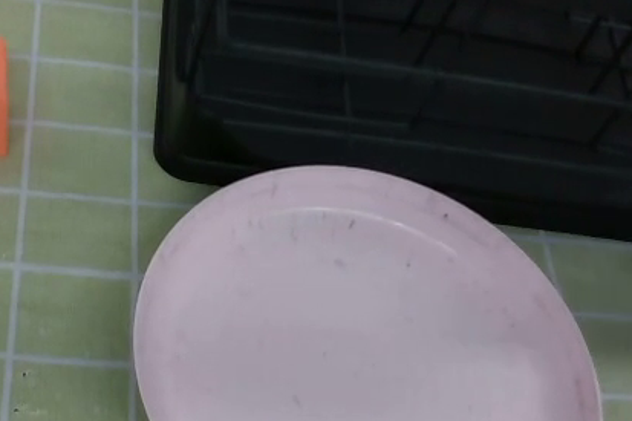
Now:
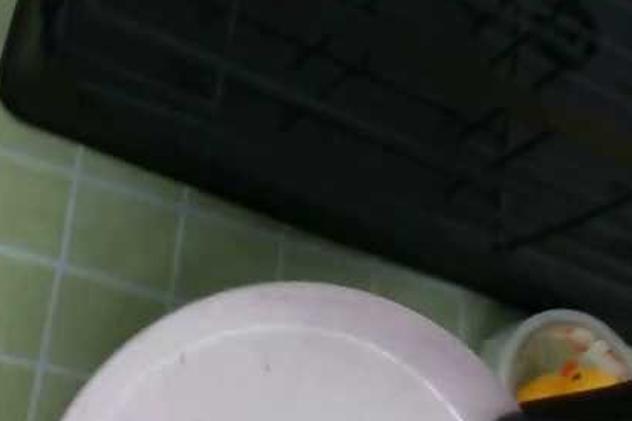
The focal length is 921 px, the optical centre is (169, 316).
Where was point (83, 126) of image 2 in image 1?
[237, 167]
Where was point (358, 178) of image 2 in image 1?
[500, 153]
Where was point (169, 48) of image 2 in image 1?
[295, 87]
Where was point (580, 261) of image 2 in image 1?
out of view
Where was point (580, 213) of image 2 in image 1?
out of view
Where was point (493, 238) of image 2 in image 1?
out of view
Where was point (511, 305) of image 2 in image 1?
out of view
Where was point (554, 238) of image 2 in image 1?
out of view
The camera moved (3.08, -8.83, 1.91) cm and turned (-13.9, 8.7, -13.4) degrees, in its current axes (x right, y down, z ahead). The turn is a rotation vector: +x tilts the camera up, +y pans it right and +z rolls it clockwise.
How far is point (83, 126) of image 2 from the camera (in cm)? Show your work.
In image 1: (237, 167)
Lens distortion: small
Corrected for the turn = (237, 167) rotated by (13.9, -8.7, 13.4) degrees = (160, -69)
Shift in y = -69 - 126 = -195 px
Pixels from centre = -69 - 316 = -385 px
Depth = (focal length · move down - pixels from centre · move ahead) / shift = (921 · (-8.83) - (-385) · 1.91) / (-195) = (-8132.43 - (-735.35)) / (-195) = -7397.08 / (-195) = 37.9 cm
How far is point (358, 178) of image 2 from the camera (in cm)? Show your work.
In image 1: (500, 153)
Lens distortion: small
Corrected for the turn = (500, 153) rotated by (13.9, -8.7, 13.4) degrees = (421, -8)
Shift in y = -8 - 178 = -186 px
Pixels from centre = -8 - 316 = -324 px
Depth = (focal length · move down - pixels from centre · move ahead) / shift = (921 · (-8.83) - (-324) · 1.91) / (-186) = (-8132.43 - (-618.84)) / (-186) = -7513.59 / (-186) = 40.4 cm
